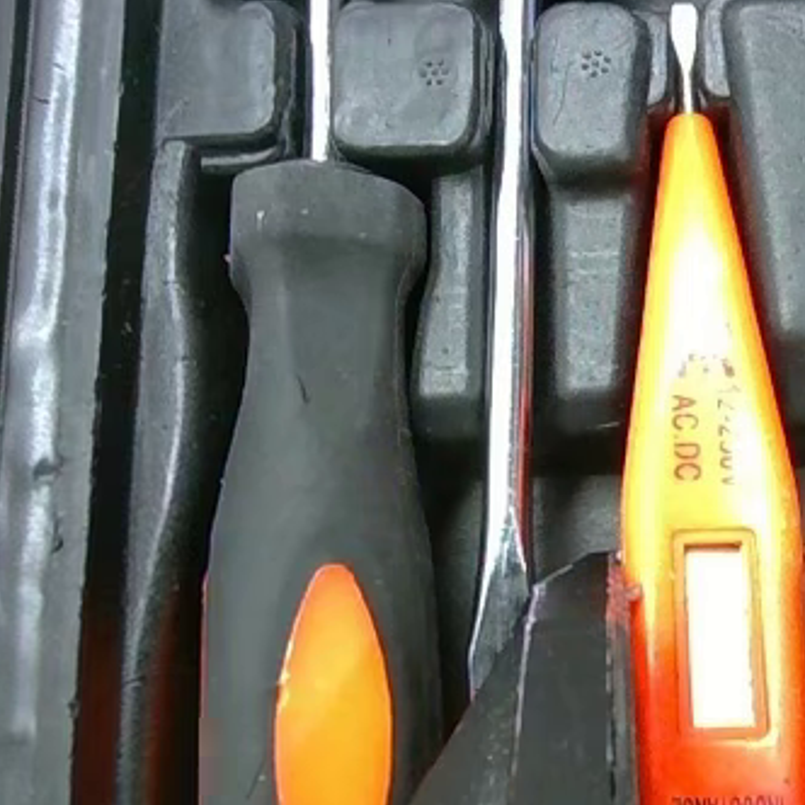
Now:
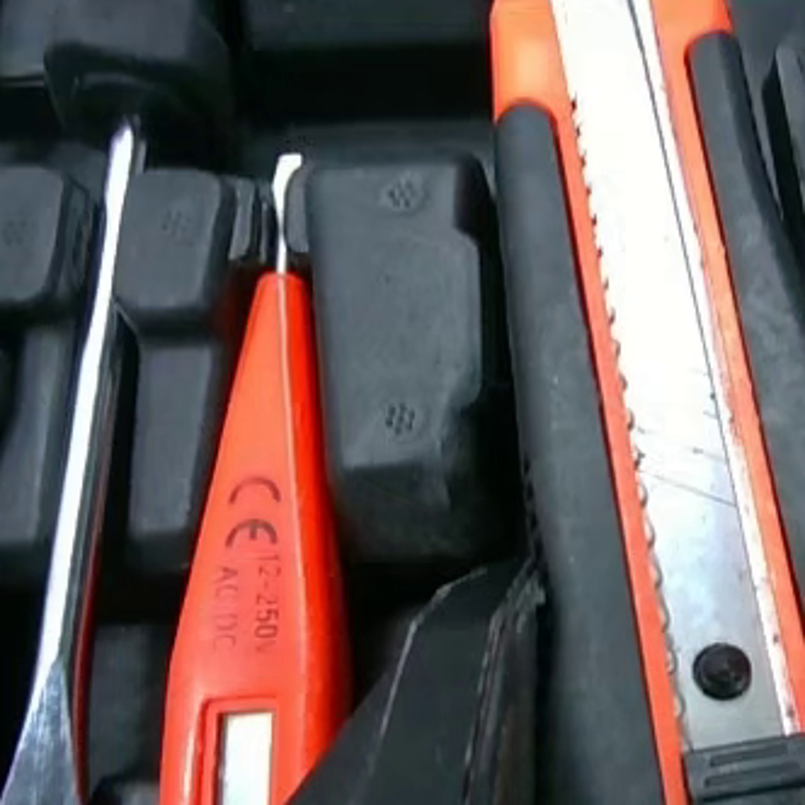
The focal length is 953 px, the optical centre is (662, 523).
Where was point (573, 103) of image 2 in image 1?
out of view
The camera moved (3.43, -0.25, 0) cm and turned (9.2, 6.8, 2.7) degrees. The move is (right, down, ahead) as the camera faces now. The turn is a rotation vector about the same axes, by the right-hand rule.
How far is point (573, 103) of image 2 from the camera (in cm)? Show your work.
Match in image 1: out of view, so can't triangulate
Estimated depth ≈ 10.9 cm
